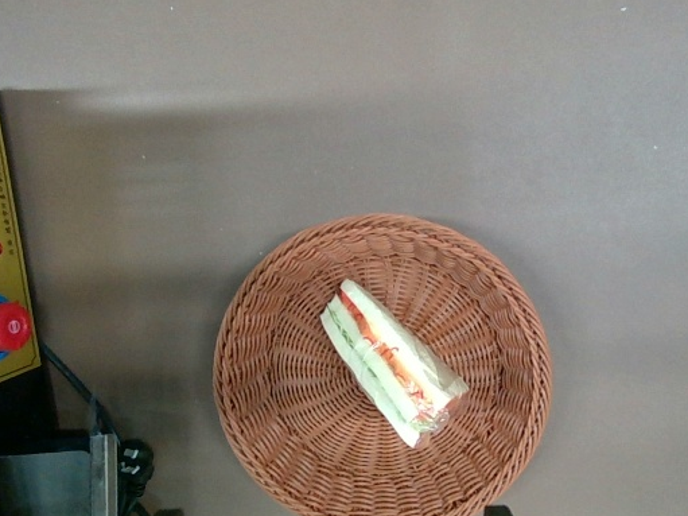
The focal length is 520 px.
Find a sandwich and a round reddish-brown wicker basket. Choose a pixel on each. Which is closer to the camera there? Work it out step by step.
Sandwich: at (385, 364), depth ≈ 39.6 cm
Round reddish-brown wicker basket: at (284, 473), depth ≈ 48.7 cm
Compare the depths: 39.6 < 48.7
Answer: sandwich
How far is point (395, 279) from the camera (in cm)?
47.3
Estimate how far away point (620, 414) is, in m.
0.509
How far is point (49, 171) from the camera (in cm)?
47.8
